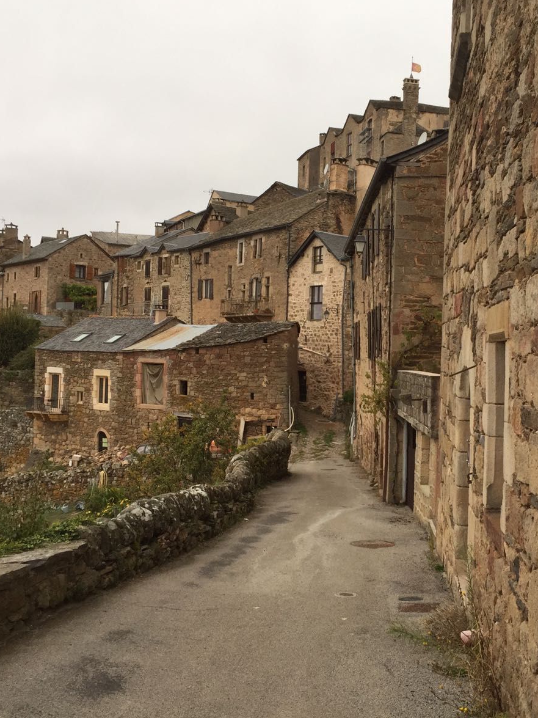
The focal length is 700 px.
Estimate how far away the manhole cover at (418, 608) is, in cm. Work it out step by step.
Endpoints: (398, 607), (437, 607)
Real span ≈ 34.0 cm
Span in pixels = 437 − 398 = 39 px
Distance from the camera = focal length × real span / span in pixels = 700 × 34.0 / 39 = 610.3 cm
